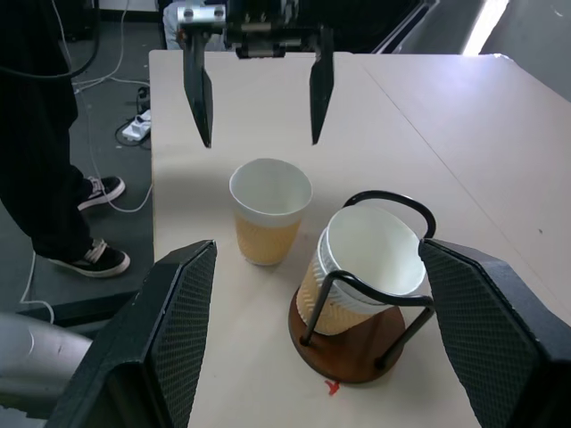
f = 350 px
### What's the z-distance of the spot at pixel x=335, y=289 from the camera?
The camera is 9.1 inches from the spot at pixel x=335, y=289.

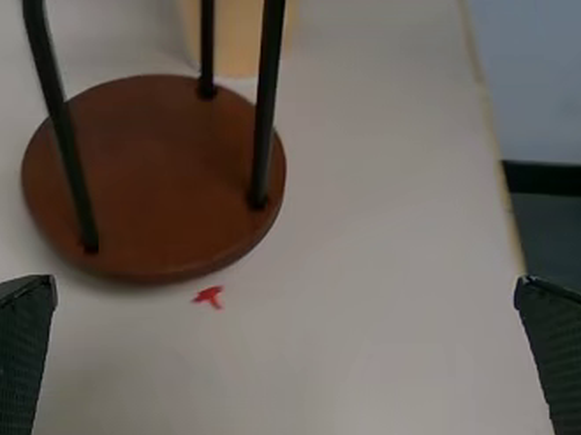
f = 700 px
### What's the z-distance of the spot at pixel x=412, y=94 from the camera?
The camera is 14.5 inches from the spot at pixel x=412, y=94.

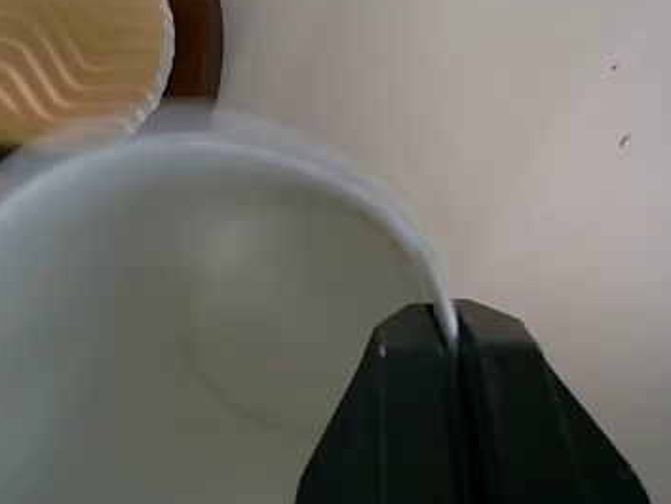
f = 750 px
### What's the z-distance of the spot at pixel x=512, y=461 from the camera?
The camera is 2.5 inches from the spot at pixel x=512, y=461.

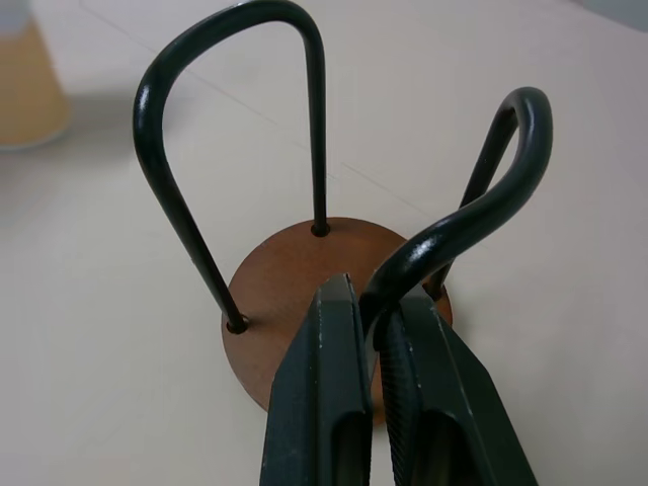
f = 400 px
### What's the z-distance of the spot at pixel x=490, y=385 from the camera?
The camera is 2.5 inches from the spot at pixel x=490, y=385.

